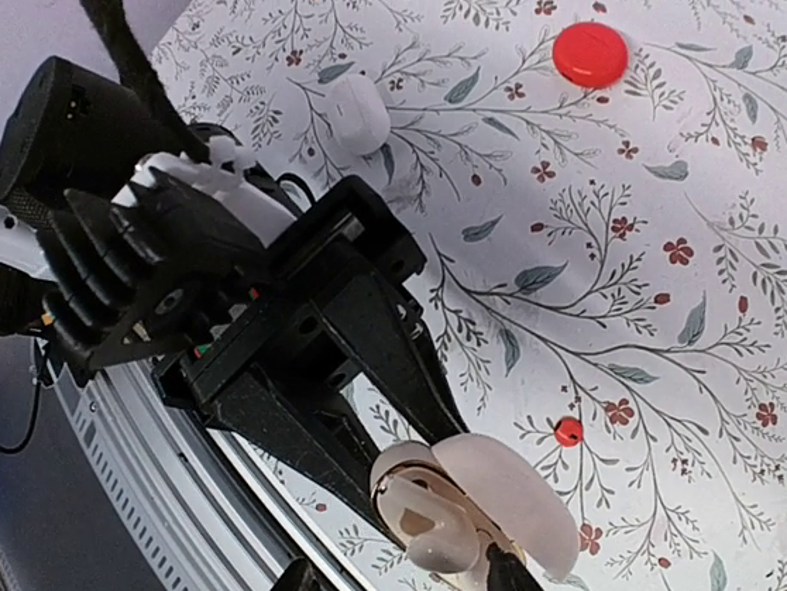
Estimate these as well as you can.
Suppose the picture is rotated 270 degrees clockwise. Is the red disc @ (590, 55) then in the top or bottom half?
top
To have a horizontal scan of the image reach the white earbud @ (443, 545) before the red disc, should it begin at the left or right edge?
left
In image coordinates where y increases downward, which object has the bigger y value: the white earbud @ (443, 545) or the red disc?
the white earbud
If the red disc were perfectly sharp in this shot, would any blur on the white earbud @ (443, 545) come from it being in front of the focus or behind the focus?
in front of the focus
